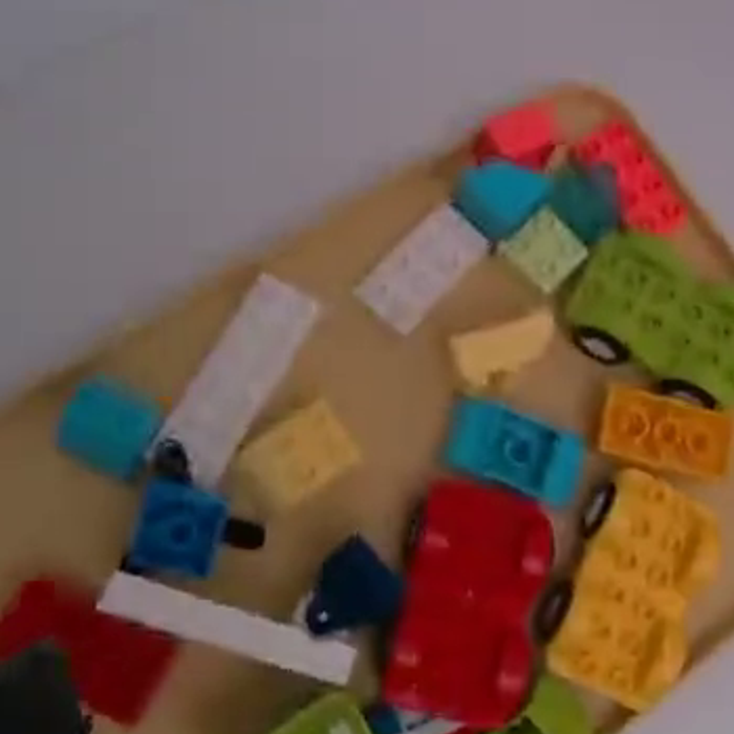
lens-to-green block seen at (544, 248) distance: 39.1cm
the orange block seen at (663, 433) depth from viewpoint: 38.3cm
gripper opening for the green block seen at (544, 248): 3.2cm
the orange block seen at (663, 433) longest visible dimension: 6.4cm
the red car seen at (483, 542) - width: 7.0cm
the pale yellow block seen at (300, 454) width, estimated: 4.5cm
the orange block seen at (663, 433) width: 3.4cm
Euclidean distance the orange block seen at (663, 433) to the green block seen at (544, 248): 10.4cm
